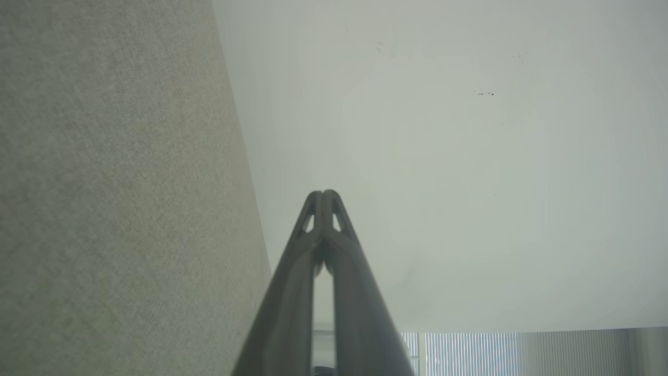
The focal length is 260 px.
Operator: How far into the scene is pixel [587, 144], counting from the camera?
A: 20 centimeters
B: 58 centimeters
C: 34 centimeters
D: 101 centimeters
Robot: B
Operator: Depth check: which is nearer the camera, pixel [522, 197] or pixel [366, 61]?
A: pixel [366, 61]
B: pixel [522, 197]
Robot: A
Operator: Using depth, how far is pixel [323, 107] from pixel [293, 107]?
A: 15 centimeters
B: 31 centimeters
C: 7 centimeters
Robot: C
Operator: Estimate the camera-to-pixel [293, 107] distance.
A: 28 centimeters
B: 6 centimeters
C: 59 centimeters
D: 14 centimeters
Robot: C
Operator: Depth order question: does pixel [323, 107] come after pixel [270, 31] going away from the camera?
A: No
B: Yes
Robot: B
